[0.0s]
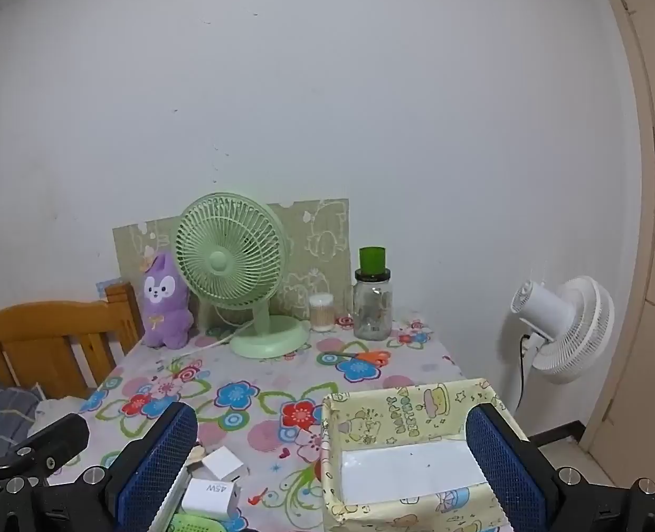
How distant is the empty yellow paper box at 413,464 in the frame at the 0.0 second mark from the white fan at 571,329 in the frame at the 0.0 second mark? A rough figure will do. 22 inches
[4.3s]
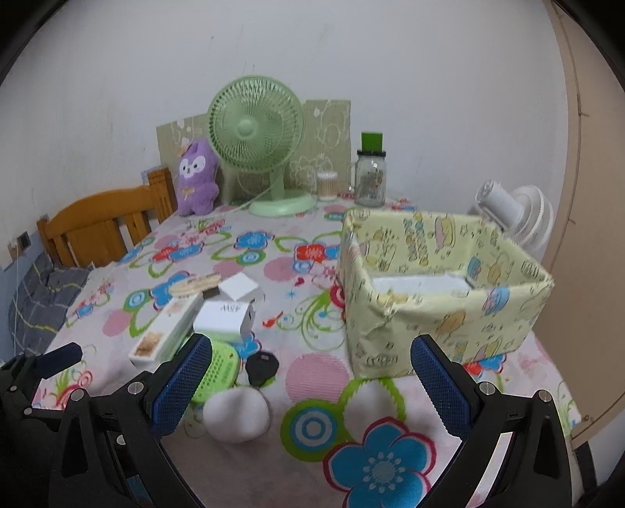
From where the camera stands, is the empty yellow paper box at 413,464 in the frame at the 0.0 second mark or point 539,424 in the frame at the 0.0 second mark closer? the empty yellow paper box at 413,464 in the frame at the 0.0 second mark
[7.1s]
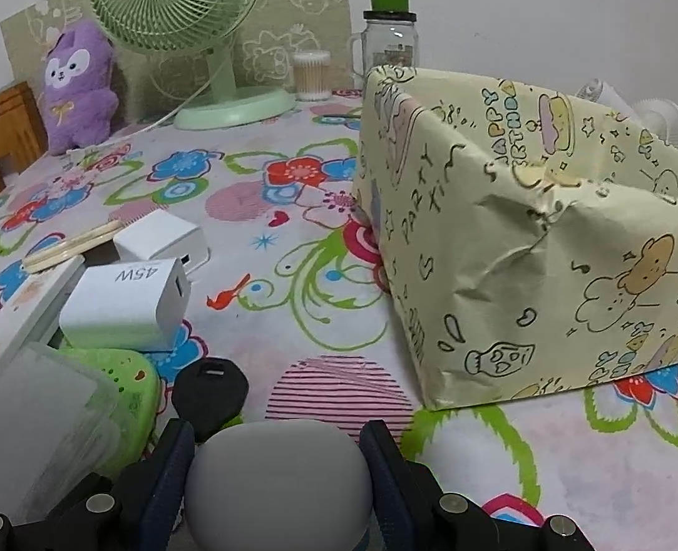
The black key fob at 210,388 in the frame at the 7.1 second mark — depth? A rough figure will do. 6 inches
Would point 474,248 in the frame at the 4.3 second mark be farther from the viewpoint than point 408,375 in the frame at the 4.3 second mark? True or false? true
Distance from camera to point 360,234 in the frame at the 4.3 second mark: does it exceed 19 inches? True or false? false
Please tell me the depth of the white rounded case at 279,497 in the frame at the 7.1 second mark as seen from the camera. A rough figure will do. 3 inches
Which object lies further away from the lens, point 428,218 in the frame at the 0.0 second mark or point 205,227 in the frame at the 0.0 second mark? point 428,218 in the frame at the 0.0 second mark
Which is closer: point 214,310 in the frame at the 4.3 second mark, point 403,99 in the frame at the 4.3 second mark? point 214,310 in the frame at the 4.3 second mark
